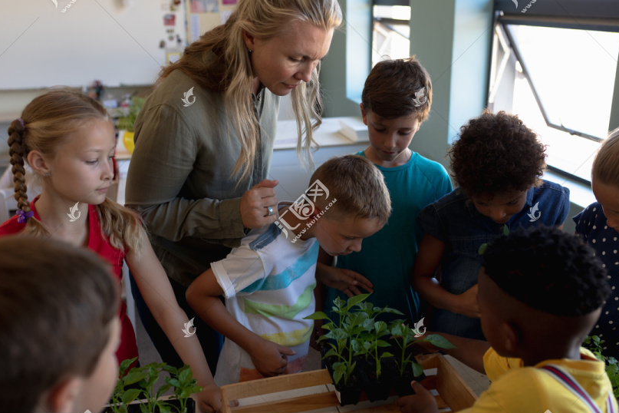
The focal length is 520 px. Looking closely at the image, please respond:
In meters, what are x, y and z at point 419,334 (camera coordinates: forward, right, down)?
(1.24, 0.26, 0.31)

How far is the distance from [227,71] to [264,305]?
0.63 meters

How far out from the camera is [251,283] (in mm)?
1374

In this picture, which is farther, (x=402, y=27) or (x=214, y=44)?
(x=402, y=27)

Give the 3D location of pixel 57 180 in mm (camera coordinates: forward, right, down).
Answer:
(1323, -644, -66)

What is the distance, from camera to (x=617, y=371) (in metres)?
1.06

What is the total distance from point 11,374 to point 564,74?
2.47 metres

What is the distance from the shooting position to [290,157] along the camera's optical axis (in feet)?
10.4

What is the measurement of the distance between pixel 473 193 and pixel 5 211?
3.10m

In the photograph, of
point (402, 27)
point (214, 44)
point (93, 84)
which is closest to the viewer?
point (214, 44)

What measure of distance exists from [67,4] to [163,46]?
0.90 metres

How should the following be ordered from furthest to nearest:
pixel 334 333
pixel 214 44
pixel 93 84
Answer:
pixel 93 84, pixel 214 44, pixel 334 333

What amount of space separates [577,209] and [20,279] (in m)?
1.95

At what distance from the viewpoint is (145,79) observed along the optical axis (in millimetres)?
5154

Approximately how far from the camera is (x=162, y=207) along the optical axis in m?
1.40

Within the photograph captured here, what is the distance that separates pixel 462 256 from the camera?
1.52 m

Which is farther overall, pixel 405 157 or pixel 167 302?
pixel 405 157

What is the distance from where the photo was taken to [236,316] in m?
1.43

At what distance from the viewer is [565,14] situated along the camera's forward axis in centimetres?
220

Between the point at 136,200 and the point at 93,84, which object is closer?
the point at 136,200

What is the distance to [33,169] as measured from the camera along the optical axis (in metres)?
1.33

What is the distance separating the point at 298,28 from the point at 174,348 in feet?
3.14

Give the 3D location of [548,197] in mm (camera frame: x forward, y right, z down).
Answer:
(1478, 679, -25)
